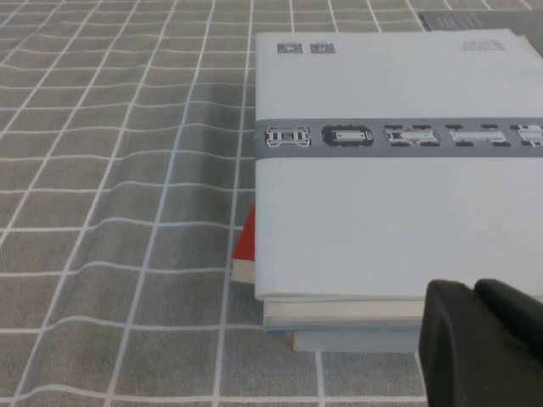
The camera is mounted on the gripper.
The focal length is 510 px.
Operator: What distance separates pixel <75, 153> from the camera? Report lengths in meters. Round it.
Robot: 0.40 meters
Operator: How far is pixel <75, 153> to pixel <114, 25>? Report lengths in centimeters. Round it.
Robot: 27 centimeters
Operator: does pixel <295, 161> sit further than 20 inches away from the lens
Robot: Nope
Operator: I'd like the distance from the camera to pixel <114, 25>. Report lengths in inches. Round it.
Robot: 24 inches
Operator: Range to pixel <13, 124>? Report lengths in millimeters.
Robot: 436 millimeters
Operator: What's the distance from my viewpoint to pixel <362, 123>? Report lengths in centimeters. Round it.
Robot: 32 centimeters
